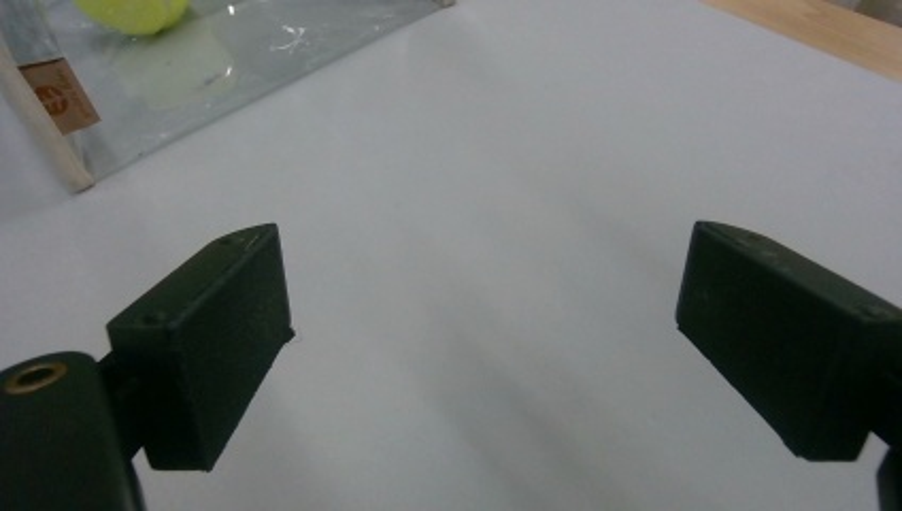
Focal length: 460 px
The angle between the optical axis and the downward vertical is 32°.
